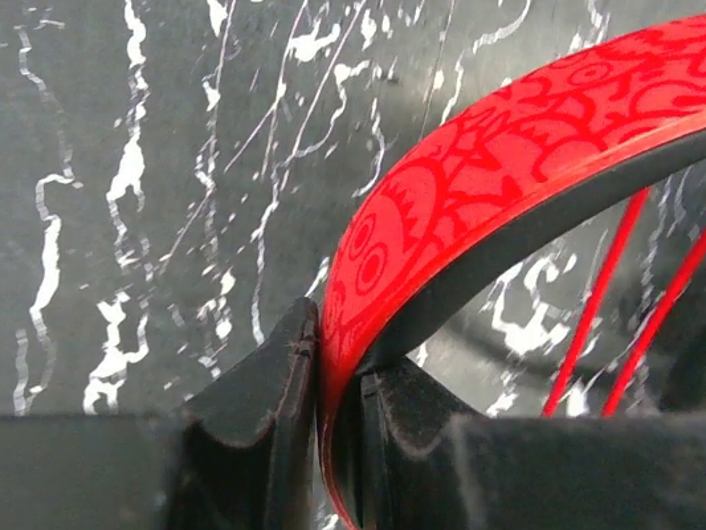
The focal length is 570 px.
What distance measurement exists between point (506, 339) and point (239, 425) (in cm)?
19.0

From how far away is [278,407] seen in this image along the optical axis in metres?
0.08

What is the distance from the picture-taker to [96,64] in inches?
9.89

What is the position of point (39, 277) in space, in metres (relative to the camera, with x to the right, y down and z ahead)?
(-0.155, 0.006, 0.279)

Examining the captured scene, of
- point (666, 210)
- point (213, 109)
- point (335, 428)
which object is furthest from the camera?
point (213, 109)

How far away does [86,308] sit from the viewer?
0.28 m

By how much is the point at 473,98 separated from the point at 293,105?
7.5 centimetres

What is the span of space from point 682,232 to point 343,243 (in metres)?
0.17

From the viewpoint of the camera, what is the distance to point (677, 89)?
7.9cm

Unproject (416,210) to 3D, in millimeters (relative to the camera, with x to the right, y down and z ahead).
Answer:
(10, -9, 94)

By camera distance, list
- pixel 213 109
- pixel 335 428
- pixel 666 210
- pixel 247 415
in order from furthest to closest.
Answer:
pixel 213 109 → pixel 666 210 → pixel 335 428 → pixel 247 415

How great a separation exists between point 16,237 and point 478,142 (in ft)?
0.86

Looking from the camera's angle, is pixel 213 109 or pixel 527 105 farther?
pixel 213 109

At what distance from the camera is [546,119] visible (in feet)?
0.28

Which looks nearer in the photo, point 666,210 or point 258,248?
point 666,210

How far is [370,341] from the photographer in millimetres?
95

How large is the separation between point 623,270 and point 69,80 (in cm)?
25.4

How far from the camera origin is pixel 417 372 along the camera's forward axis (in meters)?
0.10

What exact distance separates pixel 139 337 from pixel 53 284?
5.1 centimetres

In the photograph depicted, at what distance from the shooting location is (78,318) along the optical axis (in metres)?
0.28

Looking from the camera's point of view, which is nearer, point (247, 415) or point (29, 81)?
point (247, 415)

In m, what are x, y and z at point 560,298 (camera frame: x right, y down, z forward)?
(0.086, 0.014, 0.239)

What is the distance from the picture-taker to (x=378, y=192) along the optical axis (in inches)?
4.40
